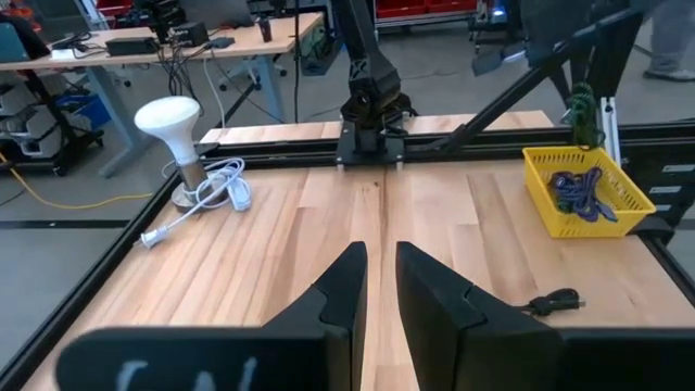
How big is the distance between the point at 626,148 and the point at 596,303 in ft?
1.083

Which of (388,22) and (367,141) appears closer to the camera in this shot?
(367,141)

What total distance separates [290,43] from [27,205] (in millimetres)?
2023

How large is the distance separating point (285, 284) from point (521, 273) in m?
0.297

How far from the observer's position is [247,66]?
3.294 meters

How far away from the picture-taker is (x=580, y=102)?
519 millimetres

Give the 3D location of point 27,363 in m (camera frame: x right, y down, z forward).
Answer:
(-0.364, 0.186, 0.393)

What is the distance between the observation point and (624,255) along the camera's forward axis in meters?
0.433

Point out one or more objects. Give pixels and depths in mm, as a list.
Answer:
- bin (623, 201): 456 mm

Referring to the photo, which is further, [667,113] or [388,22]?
[388,22]

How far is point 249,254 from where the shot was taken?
19.88 inches

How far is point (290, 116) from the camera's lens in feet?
8.392

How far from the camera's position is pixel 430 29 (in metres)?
4.313

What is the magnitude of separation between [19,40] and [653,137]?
9.089 feet

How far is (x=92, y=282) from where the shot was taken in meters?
0.477

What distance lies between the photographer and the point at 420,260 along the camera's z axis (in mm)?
88

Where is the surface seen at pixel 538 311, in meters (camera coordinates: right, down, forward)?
(0.203, 0.122, 0.378)

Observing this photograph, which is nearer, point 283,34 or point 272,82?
point 283,34
